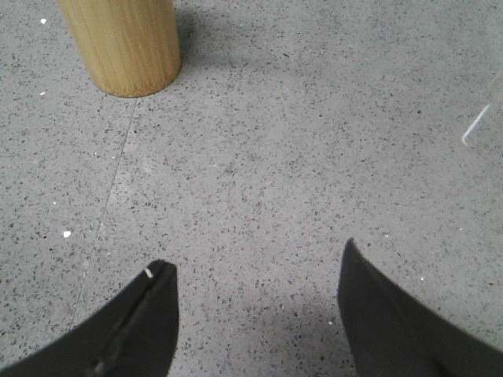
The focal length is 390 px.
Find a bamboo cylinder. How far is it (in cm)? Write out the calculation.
Location: (126, 38)
Edges: (79, 48), (178, 48)
Size in the image = 178 - 79 = 99 px
True size ≈ 7.6 cm
Depth = focal length · true size / size in the image = 390 · 7.6 / 99 = 29.9 cm
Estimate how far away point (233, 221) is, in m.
0.274
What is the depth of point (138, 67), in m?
0.301
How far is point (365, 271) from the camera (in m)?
0.100
